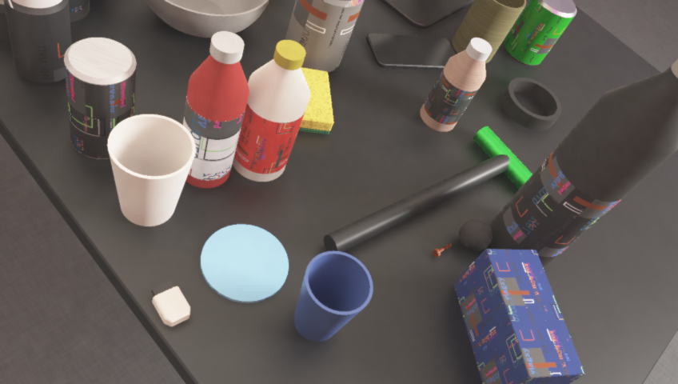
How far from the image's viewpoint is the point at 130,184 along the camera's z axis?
1.818ft

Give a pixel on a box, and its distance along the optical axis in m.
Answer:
(516,321), 0.589 m

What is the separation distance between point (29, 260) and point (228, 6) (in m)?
0.772

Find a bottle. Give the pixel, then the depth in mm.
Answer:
[456, 86], 787 mm

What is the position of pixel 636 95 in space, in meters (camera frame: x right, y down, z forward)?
(0.281, -0.091, 0.560)

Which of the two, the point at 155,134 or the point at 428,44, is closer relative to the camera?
the point at 155,134

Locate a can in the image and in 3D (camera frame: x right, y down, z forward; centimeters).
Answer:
(98, 92), at (-23.2, -9.6, 57.2)

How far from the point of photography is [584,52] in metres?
1.102

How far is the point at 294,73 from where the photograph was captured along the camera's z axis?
0.599 metres

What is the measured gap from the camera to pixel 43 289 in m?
1.246

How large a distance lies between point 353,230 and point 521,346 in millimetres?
214

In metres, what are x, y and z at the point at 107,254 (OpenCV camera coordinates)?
(-0.231, 0.063, 0.591)

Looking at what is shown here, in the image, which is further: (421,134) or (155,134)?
(421,134)

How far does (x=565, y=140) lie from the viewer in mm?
635

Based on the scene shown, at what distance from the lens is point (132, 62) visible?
589mm

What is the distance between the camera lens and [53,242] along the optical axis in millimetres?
1313

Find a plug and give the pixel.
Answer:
[170,304]

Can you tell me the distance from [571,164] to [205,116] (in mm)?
379

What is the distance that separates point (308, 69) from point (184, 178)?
299 millimetres

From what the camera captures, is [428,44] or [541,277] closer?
[541,277]

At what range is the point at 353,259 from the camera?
1.870ft
